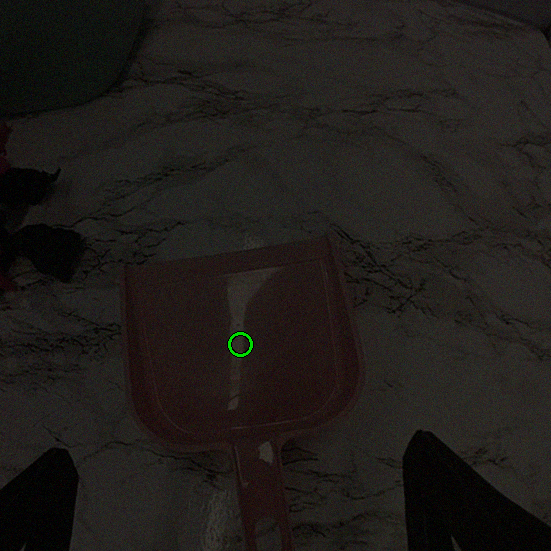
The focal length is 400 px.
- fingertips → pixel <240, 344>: 16cm
